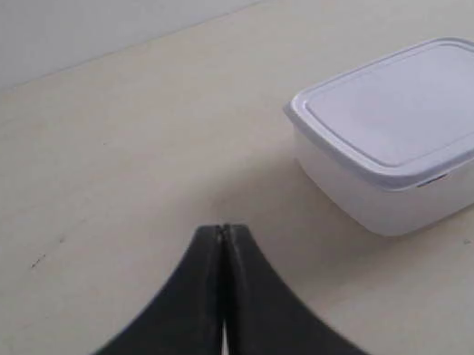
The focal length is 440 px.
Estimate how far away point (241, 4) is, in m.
0.718
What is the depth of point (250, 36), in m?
0.630
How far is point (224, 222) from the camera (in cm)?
35.5
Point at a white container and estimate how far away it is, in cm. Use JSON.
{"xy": [403, 136], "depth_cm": 30.4}
